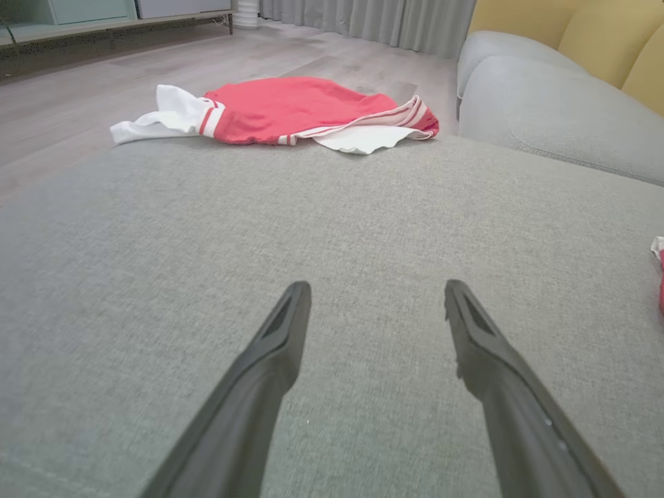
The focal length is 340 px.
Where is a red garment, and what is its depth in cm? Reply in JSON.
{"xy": [275, 111], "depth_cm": 39.3}
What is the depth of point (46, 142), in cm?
98.8
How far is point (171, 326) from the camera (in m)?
0.176
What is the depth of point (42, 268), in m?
0.192
